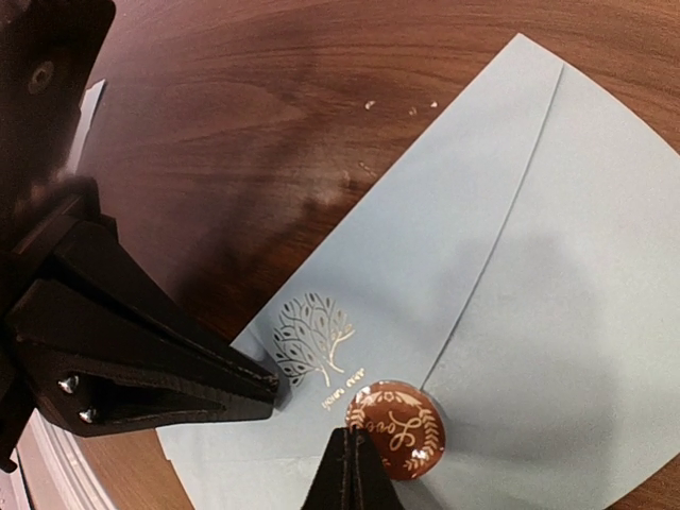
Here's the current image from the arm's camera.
Point (153, 207) vs point (387, 325): is the first one nearer the camera?

no

How far does the camera sit from point (523, 140), in meters?

approximately 0.084 m

How far away from the viewer does point (235, 233) sit, in meters?

approximately 0.133 m

Depth of point (241, 37) from the viewer, in meters?

approximately 0.154 m

Give an estimate of the distance between point (384, 74) and point (235, 233). In meters, please.

approximately 0.079 m

Quick sanity check: point (363, 360) more than 0.073 m out from the camera?

yes

i need the depth for point (384, 74)
In meters, please.

approximately 0.109 m

